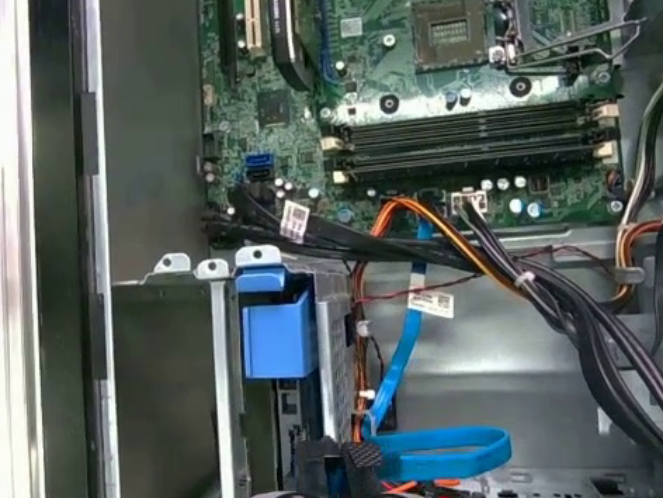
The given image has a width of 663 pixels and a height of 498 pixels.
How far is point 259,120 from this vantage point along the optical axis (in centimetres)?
35.4

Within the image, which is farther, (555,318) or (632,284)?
(632,284)

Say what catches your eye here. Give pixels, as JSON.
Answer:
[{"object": "looped blue data cable", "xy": [443, 449]}]

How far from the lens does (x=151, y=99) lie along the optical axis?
0.276 metres

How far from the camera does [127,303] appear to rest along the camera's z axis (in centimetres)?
24.0

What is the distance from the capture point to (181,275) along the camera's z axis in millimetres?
211

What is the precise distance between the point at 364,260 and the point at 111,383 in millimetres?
138

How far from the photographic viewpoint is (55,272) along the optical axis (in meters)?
0.199

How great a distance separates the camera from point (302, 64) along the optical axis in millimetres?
300

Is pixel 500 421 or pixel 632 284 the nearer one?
pixel 632 284

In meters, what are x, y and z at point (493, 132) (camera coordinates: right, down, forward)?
(0.092, -0.066, 0.321)

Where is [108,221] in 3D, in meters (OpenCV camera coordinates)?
(-0.084, -0.010, 0.206)

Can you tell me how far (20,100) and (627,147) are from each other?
417mm

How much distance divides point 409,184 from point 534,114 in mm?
79

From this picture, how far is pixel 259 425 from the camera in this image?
0.205m

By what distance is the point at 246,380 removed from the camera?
0.205m

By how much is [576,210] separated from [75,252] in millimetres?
262

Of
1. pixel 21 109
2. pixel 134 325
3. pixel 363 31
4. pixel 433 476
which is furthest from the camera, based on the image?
pixel 21 109
